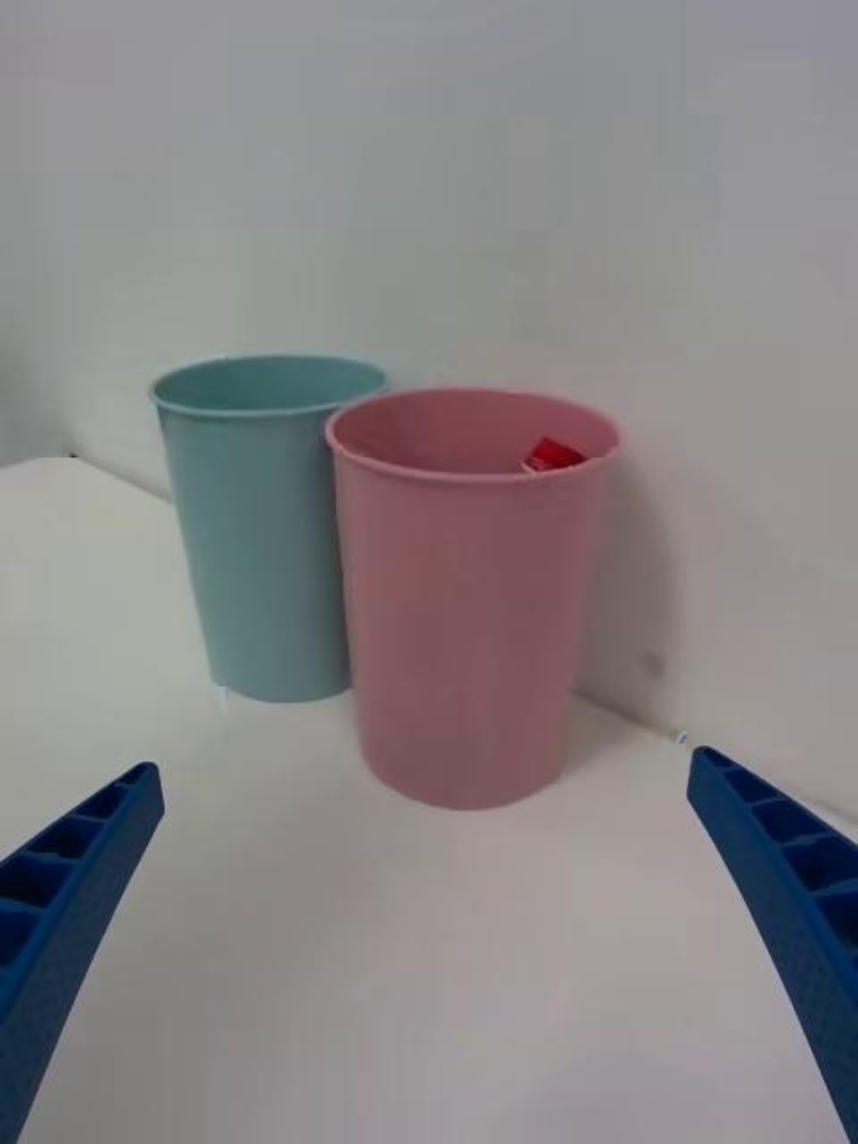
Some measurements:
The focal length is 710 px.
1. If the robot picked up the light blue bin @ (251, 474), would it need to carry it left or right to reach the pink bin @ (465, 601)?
right
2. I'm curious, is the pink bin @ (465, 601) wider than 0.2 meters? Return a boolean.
False
